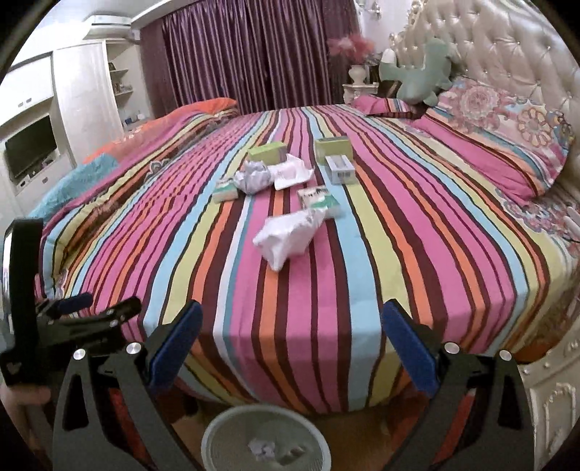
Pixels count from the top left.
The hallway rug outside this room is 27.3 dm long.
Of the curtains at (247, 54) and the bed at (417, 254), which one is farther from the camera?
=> The curtains.
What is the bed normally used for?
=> It is used for sleeping or resting.
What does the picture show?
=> A bedroom with small boxes and crumpled items on a large bed, seen past dark gripper parts, with a round bin on the floor in front.
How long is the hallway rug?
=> The hallway rug is 27.3 dm long.
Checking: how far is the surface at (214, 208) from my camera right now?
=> ~406 millimetres.
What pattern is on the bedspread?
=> It has multicoloured stripes.
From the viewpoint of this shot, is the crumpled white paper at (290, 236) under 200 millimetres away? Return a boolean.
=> False
